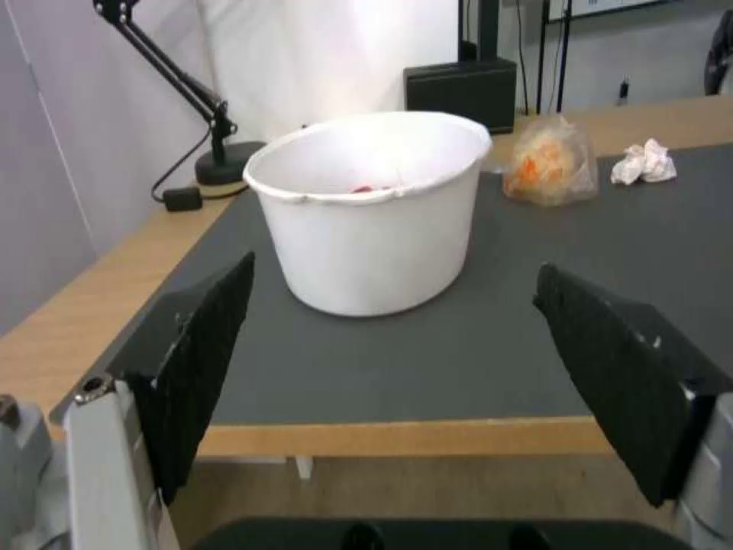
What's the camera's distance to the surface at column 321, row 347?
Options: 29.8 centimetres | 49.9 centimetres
29.8 centimetres
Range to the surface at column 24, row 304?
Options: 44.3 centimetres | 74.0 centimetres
74.0 centimetres
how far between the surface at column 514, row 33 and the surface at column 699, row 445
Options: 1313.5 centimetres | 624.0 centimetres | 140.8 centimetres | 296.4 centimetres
296.4 centimetres
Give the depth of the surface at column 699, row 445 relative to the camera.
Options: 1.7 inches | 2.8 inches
2.8 inches
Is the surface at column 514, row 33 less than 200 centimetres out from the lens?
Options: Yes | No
No
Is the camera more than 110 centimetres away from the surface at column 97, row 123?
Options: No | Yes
No
